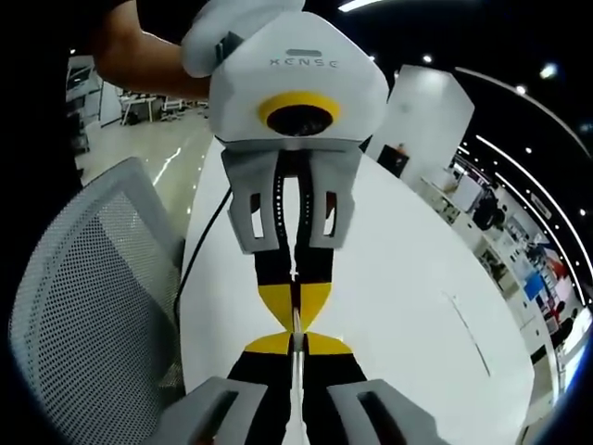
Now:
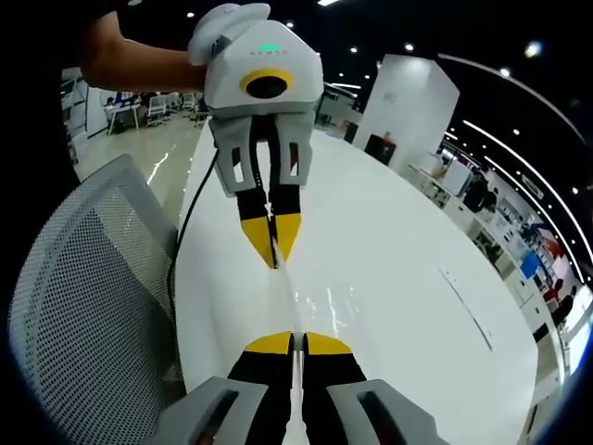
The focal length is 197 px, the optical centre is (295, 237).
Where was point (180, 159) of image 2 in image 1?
[192, 156]
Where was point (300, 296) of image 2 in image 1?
hidden
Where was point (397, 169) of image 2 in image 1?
[408, 181]
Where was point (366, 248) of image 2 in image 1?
[375, 269]
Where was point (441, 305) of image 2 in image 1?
[444, 330]
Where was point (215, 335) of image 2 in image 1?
[218, 355]
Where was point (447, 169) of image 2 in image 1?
[457, 184]
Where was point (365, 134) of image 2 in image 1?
[378, 144]
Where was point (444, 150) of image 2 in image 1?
[455, 164]
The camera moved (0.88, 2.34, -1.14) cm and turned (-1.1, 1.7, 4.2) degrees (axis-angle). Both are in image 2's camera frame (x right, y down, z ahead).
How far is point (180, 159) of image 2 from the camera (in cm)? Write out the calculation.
Match in image 1: (192, 156)
Lens distortion: too large to triangulate
Estimated depth ~ 212.3 cm
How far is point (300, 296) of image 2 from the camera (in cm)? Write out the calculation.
Match in image 1: hidden, so can't triangulate
Estimated depth ~ 26.7 cm
